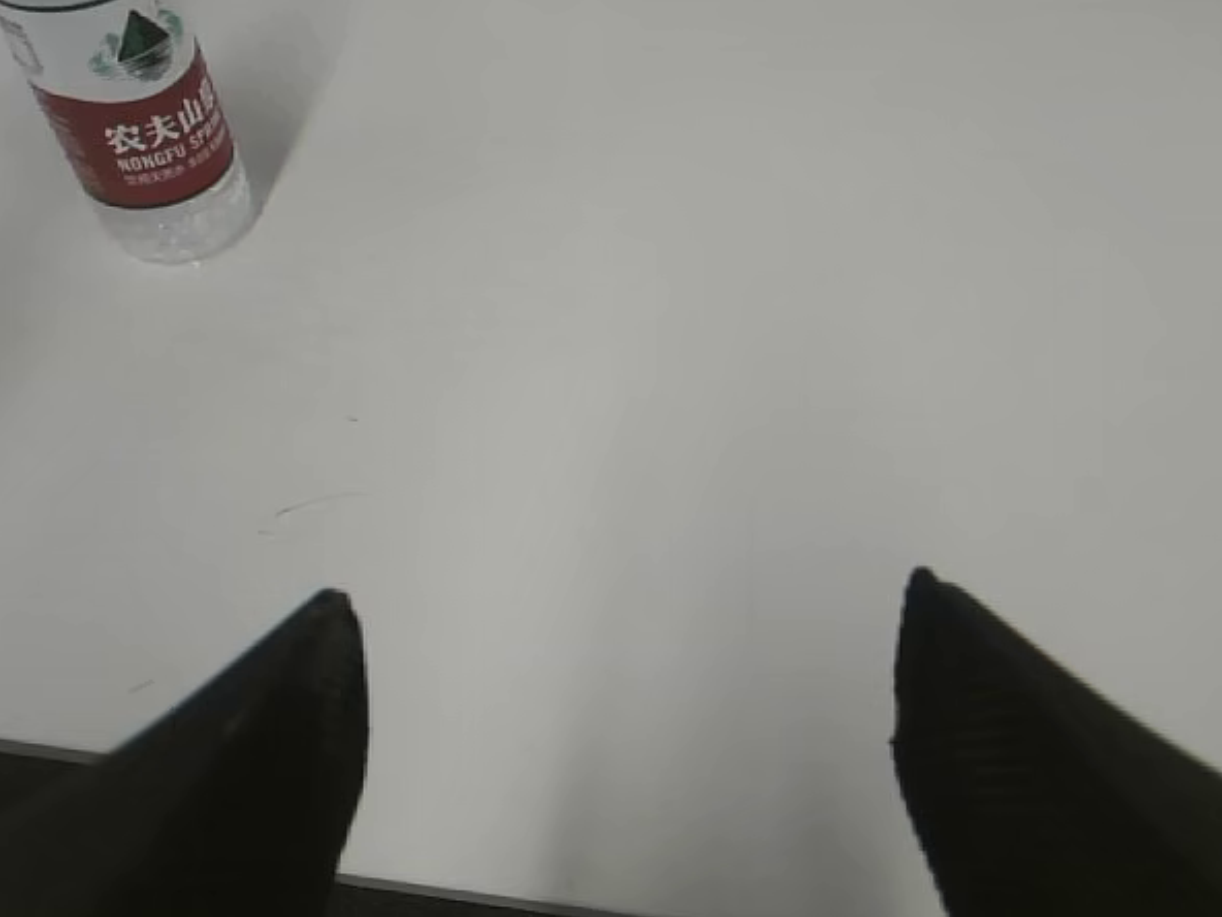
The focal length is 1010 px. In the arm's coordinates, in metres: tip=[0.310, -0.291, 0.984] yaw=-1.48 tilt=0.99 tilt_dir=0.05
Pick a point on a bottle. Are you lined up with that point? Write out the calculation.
Bottle: pixel (149, 129)
Going straight down, the gripper lands at: (571, 912)
Error right in the picture: about -0.167 m
Error up in the picture: about 0.265 m
Picture right, in the arm's axes = (cos(yaw), sin(yaw)) = (cos(-1.48), sin(-1.48)) = (0.091, -0.996)
Picture up, in the arm's axes = (-sin(yaw), cos(yaw)) = (0.996, 0.091)
Move = error right * picture right + error up * picture up = -0.167 * (0.091, -0.996) + 0.265 * (0.996, 0.091) = (0.249, 0.190) m
Goal = tip + move = (0.310, -0.291) + (0.249, 0.190) = (0.559, -0.101) m
Distance to move = sqrt(0.249^2 + 0.190^2) = 0.313 m
Lined up (within 0.02 m)? 0.313 >= 0.02, so no
